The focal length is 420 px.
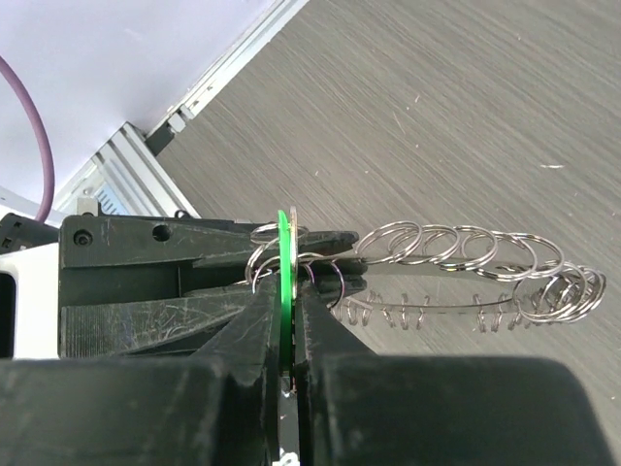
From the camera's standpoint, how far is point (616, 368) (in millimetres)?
449

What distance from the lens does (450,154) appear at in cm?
54.3

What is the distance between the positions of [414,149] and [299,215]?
177mm

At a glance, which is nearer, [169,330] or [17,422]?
[17,422]

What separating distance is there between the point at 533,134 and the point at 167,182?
518 millimetres

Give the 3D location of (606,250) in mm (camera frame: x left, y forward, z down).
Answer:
(-330, 473, 20)

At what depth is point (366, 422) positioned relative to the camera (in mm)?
31

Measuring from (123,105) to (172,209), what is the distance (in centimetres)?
19.1

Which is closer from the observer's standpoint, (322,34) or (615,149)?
(615,149)

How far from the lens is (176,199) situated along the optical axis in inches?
25.38

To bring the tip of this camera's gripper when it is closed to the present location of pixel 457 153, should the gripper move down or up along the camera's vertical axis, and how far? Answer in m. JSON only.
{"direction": "up", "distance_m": 0.121}

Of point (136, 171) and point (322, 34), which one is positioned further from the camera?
point (136, 171)

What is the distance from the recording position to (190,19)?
0.63 m

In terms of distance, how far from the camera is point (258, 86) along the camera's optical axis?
646 mm

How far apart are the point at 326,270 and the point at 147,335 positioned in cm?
7.8

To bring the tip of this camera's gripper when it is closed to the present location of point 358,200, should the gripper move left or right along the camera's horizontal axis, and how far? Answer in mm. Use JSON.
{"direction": "right", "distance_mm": 71}

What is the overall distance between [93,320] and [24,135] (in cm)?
56.8

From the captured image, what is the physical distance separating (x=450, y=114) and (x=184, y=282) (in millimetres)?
471

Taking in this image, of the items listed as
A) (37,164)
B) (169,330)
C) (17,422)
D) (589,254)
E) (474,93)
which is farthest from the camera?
(37,164)

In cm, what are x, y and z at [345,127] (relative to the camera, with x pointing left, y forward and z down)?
(-4.9, 59.1, -14.7)

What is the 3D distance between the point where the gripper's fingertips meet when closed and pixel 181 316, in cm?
5.0

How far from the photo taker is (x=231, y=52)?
68.4 centimetres

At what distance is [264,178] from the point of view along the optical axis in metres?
0.61

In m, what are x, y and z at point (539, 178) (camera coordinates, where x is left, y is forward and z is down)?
(-0.274, 0.508, -0.066)

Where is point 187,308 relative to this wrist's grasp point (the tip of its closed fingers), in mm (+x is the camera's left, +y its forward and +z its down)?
(42, 19, 11)

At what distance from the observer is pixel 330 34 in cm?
62.7

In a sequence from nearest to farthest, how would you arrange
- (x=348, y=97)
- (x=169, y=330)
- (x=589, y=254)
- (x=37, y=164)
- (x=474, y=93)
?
(x=169, y=330) → (x=589, y=254) → (x=474, y=93) → (x=348, y=97) → (x=37, y=164)
